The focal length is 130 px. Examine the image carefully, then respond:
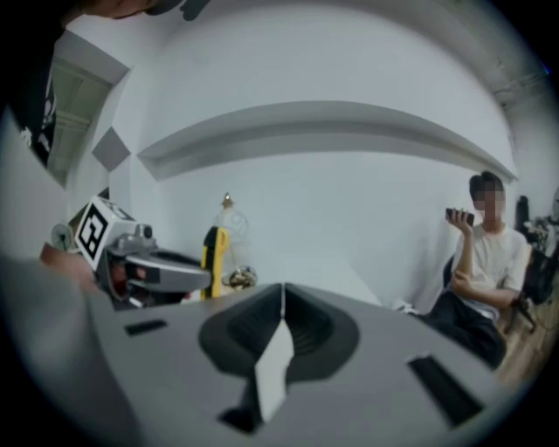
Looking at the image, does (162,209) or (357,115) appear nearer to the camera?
(357,115)

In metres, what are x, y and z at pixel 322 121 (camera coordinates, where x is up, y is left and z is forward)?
(0.491, -0.204, 0.548)

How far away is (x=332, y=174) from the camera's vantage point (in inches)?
23.14

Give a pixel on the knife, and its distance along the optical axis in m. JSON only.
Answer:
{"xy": [214, 258], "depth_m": 0.151}

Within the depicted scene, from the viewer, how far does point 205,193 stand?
2.092 ft

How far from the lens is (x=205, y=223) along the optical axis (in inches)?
25.97

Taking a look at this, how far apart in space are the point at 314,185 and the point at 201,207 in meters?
0.599

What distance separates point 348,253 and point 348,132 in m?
0.627

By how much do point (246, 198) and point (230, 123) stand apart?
0.363m

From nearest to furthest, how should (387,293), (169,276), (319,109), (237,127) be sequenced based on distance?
(169,276)
(319,109)
(237,127)
(387,293)

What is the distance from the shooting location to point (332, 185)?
0.595 m

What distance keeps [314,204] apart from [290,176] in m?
0.176

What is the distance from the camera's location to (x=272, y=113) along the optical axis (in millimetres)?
466

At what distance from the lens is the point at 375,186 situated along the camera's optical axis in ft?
1.901

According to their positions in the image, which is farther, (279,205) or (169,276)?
(279,205)

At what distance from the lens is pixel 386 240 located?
611mm

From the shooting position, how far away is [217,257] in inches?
6.04

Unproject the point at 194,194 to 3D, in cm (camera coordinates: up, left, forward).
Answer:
(14.5, 48.2, 64.3)
